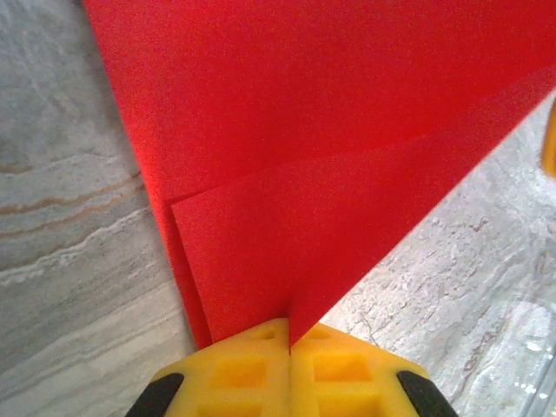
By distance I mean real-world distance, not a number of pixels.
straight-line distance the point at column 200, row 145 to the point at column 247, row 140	11 mm
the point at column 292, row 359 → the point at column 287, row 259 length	27 mm
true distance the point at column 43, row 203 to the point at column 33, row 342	26 mm
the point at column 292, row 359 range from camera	68 mm
